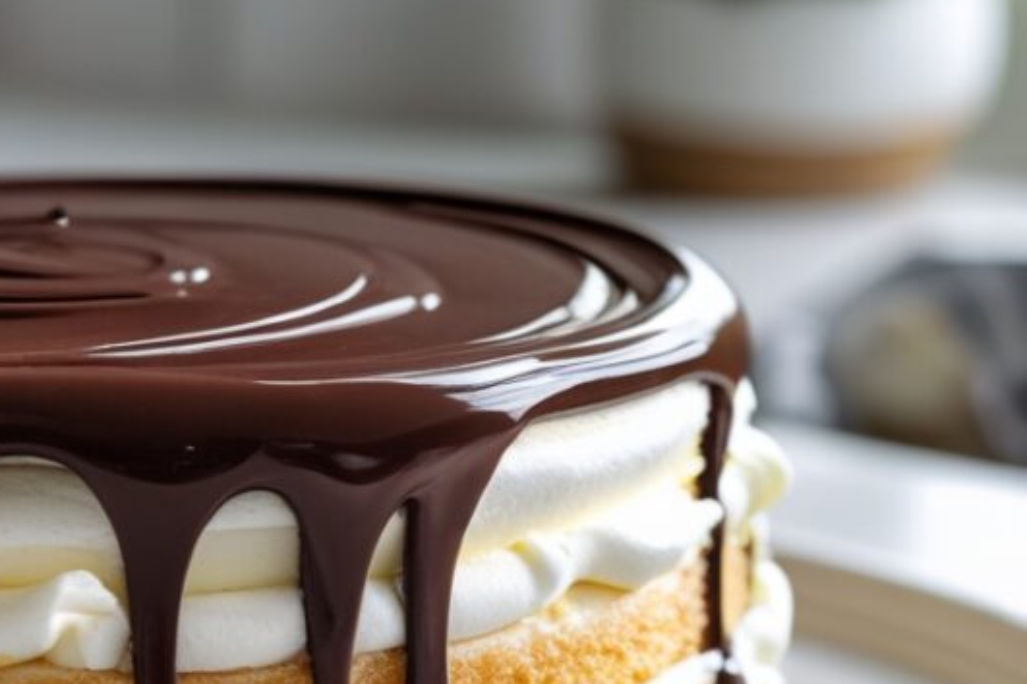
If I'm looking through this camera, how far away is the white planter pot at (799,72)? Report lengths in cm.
The depth is 148.2 centimetres.
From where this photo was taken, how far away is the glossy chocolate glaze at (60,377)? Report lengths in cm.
71.8 centimetres.
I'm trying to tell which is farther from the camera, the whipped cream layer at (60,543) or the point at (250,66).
It's the point at (250,66).
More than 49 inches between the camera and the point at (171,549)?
No.
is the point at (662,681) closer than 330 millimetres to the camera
No.
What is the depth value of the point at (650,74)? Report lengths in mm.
Around 1506 millimetres.
